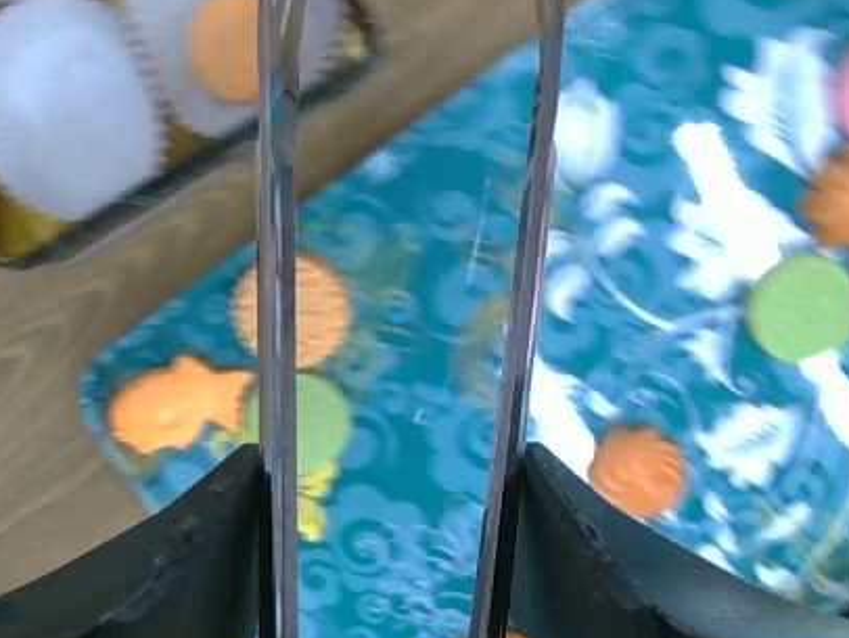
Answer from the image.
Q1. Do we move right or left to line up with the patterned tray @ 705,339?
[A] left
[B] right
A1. B

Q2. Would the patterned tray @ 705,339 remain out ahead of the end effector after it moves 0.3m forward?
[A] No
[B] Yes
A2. A

